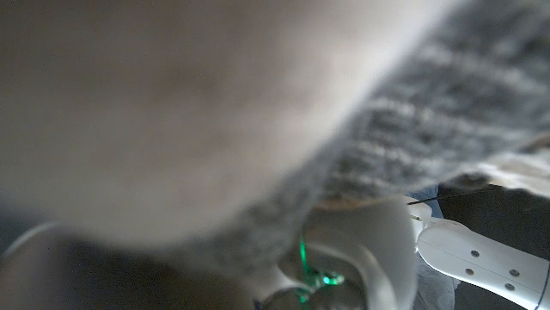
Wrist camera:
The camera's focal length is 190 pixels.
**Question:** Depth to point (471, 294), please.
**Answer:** 127.0 centimeters

